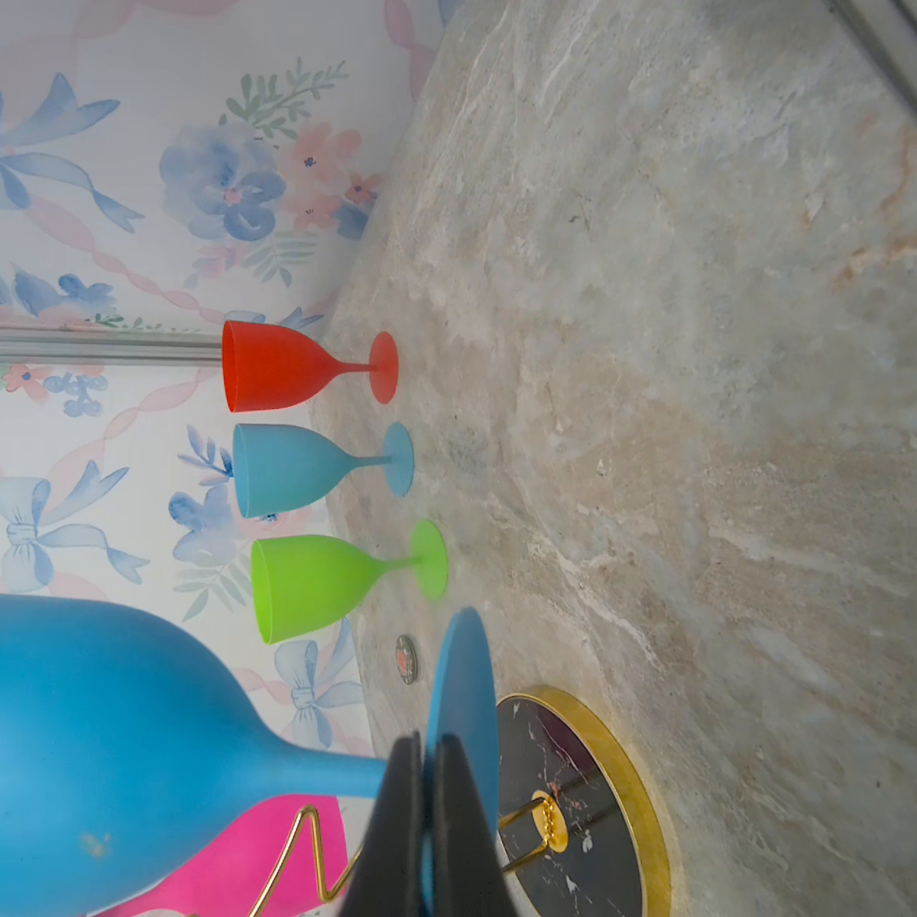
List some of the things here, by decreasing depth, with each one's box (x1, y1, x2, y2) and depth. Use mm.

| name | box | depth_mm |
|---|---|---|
| red plastic goblet | [222, 321, 399, 413] | 481 |
| green plastic goblet | [251, 520, 449, 644] | 421 |
| black gold round tray | [498, 686, 671, 917] | 326 |

